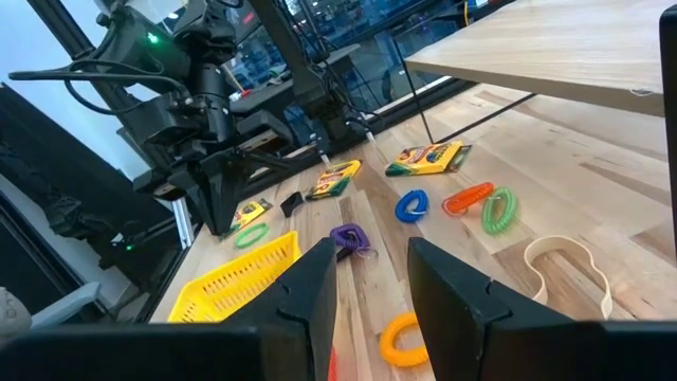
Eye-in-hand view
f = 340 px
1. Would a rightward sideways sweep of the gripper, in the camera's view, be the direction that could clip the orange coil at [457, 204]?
Yes
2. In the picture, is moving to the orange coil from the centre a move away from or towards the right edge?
Towards
